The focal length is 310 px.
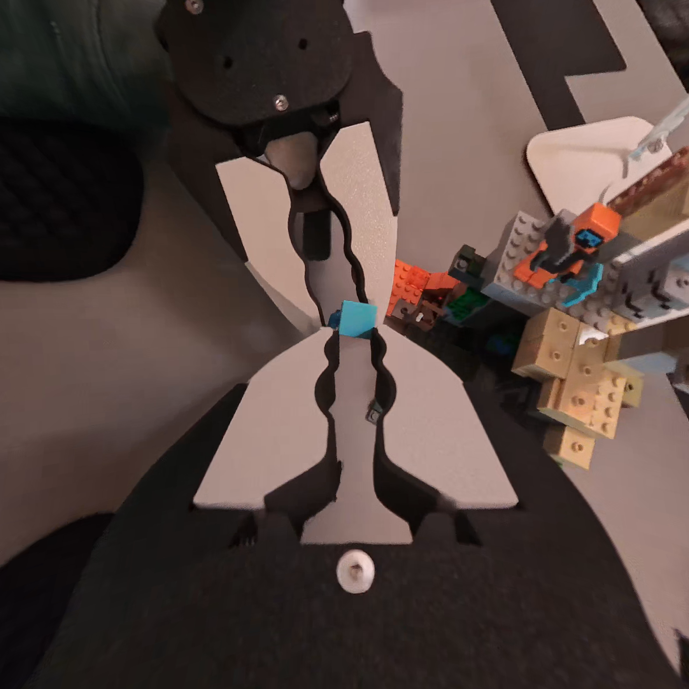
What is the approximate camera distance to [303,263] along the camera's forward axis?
0.15 m

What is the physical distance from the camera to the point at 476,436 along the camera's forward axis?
76mm

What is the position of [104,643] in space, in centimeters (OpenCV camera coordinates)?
(-3.5, 4.3, 4.6)

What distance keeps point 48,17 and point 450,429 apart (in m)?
0.29

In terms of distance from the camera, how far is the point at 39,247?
0.22 meters

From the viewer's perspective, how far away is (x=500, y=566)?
0.05 metres

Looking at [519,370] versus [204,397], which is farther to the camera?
[204,397]

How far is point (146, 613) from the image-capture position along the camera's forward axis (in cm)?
4.5

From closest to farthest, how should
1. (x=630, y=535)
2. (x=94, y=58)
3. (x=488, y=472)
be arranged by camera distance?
(x=488, y=472) < (x=94, y=58) < (x=630, y=535)

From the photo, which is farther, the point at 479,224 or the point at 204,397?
the point at 479,224

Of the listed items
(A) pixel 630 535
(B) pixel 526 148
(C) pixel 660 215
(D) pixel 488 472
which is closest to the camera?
(D) pixel 488 472

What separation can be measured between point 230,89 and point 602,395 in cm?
21.2

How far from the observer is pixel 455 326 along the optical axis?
24.9 cm

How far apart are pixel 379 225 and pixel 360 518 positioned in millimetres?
188

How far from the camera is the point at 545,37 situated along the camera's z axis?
0.35 m

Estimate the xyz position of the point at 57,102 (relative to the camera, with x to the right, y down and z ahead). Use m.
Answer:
(-0.183, -0.155, 0.211)

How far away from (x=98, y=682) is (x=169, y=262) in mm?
251

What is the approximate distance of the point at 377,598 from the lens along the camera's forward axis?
0.149 ft

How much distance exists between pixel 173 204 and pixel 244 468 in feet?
0.84

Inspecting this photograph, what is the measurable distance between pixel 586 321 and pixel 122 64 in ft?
0.94

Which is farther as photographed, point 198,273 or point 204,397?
point 198,273

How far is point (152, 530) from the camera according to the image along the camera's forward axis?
5.9cm

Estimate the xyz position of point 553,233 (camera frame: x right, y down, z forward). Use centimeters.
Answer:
(8.4, -4.4, 12.4)
